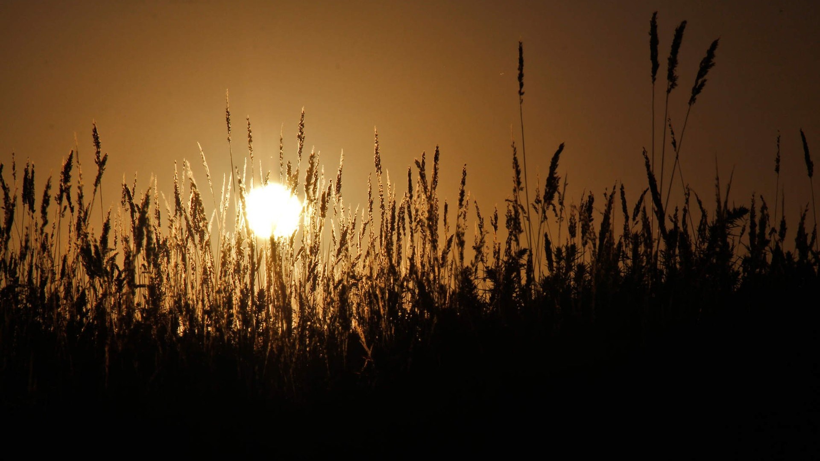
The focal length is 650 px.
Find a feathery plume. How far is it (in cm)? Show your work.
Location: (674, 57)
Endpoints: (667, 94), (680, 21)
Size in pixels = √((680 - 667)² + (94 - 21)²) = 74 px
True size ≈ 12.5 cm
Distance from the camera = focal length · true size / size in pixels = 650 · 12.5 / 74 = 109.8 cm
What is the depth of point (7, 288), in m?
1.00
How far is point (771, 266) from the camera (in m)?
1.10
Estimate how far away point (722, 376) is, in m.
0.83
